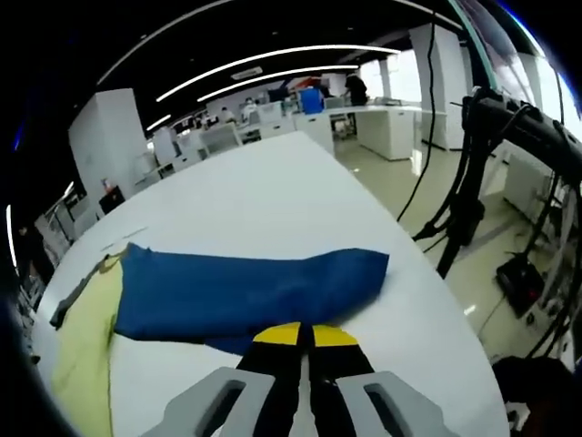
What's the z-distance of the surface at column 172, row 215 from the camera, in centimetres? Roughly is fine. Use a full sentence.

From where the picture was taken, the surface at column 172, row 215 is about 36 cm away.

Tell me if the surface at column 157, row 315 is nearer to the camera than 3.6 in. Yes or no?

no

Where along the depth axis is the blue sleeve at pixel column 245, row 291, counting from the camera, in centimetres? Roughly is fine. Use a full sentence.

The z-distance from the camera to the blue sleeve at pixel column 245, row 291 is 15 cm.

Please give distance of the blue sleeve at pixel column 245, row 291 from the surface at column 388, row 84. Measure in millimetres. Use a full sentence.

The segment joining the blue sleeve at pixel column 245, row 291 and the surface at column 388, row 84 has a length of 5319 mm.

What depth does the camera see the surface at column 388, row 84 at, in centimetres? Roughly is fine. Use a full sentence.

The camera sees the surface at column 388, row 84 at a depth of 331 cm.

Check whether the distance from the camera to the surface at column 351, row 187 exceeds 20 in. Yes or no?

no

